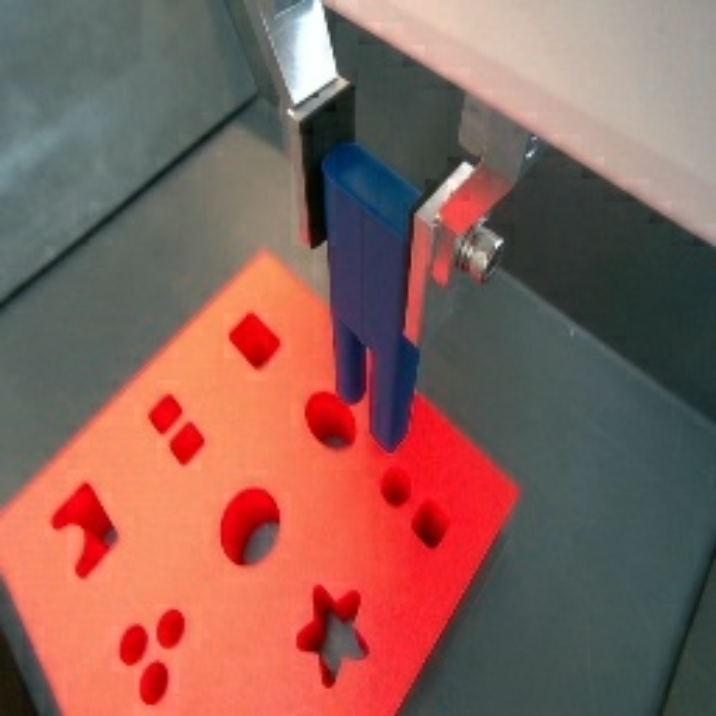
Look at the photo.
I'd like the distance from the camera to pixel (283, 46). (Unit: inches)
4.8 inches.
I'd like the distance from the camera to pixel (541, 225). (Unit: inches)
13.5 inches.
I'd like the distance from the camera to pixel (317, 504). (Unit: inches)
10.3 inches.
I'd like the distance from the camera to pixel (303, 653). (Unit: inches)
9.0 inches.
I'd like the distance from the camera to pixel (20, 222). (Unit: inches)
16.4 inches.
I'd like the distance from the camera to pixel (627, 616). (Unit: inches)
10.7 inches.
